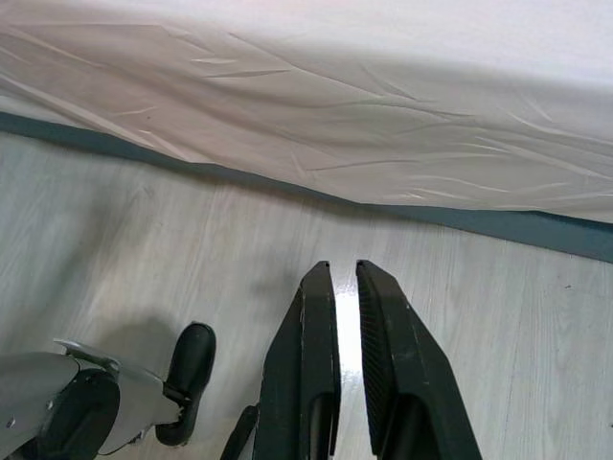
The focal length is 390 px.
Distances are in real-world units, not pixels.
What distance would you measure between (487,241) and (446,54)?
19.52 inches

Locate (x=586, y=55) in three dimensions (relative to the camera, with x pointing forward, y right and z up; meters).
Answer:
(0.277, 0.200, 0.121)

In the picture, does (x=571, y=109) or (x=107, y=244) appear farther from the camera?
(x=107, y=244)

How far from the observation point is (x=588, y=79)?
283 millimetres

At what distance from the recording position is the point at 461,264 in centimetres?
69.2

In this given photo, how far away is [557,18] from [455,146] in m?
0.123

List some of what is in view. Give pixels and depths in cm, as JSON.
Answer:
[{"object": "wooden floor", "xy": [144, 230], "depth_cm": 73.4}]

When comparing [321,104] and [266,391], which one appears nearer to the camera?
[266,391]

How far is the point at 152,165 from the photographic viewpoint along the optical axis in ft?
2.502

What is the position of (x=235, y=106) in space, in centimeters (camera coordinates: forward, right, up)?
(40.4, -7.2, 12.3)

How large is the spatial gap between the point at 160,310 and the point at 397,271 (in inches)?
16.89

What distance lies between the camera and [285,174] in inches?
19.51

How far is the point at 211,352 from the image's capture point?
67.2 cm

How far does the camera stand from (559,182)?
15.36 inches

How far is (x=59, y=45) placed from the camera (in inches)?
15.01

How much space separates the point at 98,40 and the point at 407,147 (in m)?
0.311

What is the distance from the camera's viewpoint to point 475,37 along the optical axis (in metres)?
0.286

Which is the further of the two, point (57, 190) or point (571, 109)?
point (57, 190)
